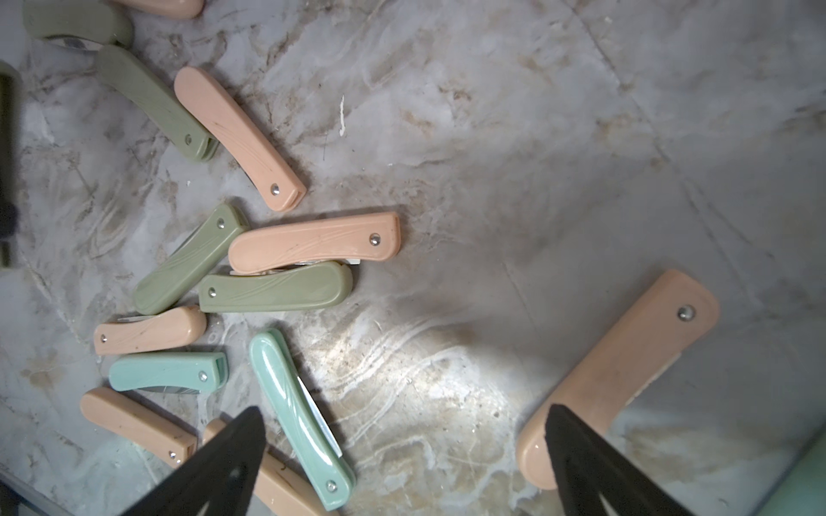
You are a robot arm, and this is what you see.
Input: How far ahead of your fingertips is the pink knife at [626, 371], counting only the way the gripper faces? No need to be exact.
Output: About 2 cm.
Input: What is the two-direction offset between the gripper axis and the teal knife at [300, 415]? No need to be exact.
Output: 6 cm left, 5 cm down.
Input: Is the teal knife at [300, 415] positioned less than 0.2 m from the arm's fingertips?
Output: Yes.
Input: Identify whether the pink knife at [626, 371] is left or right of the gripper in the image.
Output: Right.
